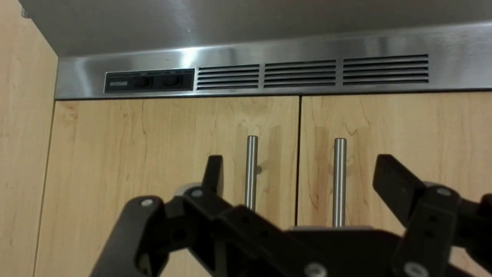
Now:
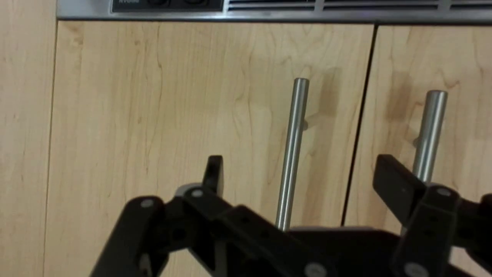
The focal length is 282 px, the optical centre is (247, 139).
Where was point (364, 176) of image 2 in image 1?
[305, 203]
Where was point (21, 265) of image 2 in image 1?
out of view
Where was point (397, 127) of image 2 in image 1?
[323, 165]
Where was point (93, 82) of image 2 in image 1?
[86, 149]
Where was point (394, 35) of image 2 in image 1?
[312, 102]
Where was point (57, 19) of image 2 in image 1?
[55, 100]
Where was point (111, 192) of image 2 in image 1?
[101, 243]
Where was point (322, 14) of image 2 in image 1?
[263, 90]
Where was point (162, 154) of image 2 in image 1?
hidden
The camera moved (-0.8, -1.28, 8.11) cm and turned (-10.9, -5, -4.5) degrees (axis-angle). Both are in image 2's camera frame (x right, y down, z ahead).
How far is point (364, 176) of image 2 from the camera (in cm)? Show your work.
Match in image 1: (305, 203)
Lens distortion: small
Without the rotation = (305, 203) rotated by (10.9, 5, 4.5) degrees = (326, 154)
Disparity in x = 326 - 364 = -38 px
Pixels from centre = 326 - 247 = 79 px
Depth = (focal length * move right - pixels from centre * move ahead) / disparity = (282 * (-0.8) - 79 * 8.11) / (-38) = (-225.6 - 640.69) / (-38) = -866.29 / (-38) = 22.8 cm
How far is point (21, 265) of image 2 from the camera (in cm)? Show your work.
Match in image 1: out of view, so can't triangulate
Depth ~ 42.1 cm
